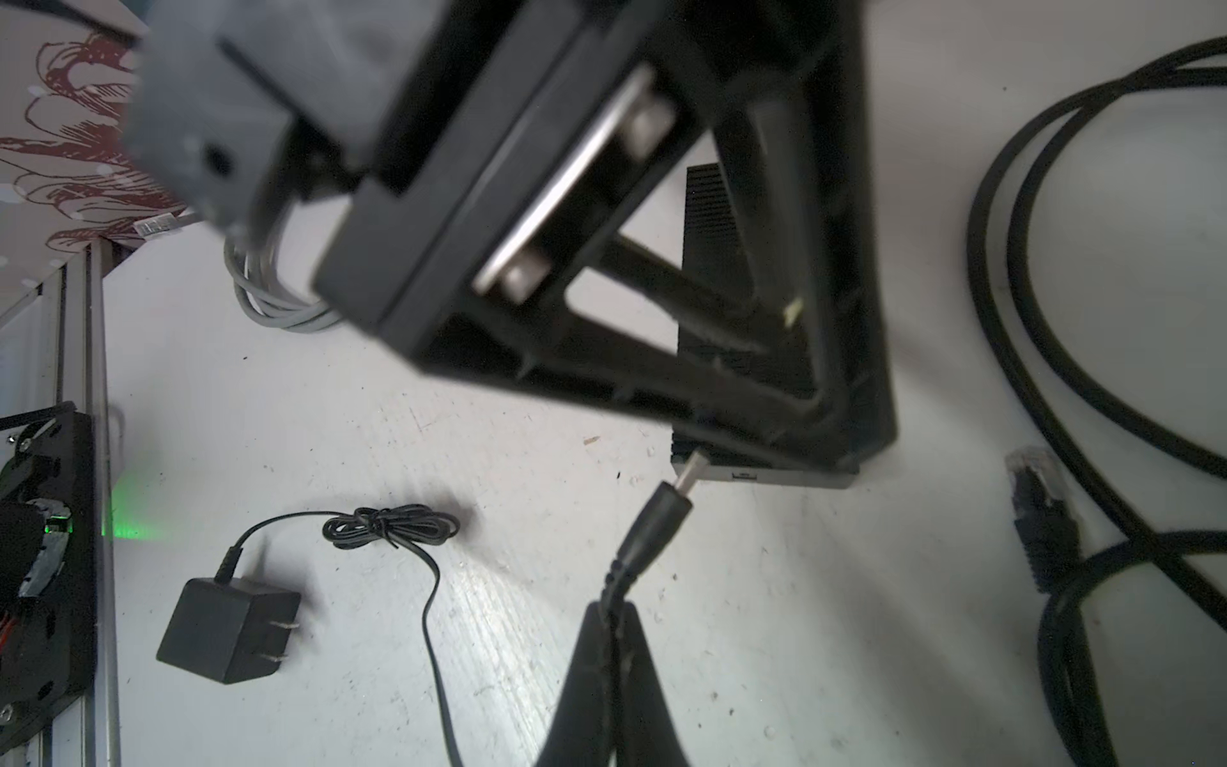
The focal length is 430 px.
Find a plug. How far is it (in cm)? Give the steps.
Location: (232, 621)
Edge pixels: (175, 608), (286, 646)
Size in pixels = sqrt((286 - 175)^2 + (646 - 608)^2) = 117 px
Real size ≈ 5.6 cm
Depth = focal length * real size / size in pixels = 430 * 5.6 / 117 = 20.6 cm
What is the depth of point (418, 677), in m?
0.192
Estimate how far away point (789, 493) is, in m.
0.176
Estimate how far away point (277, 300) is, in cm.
29.7
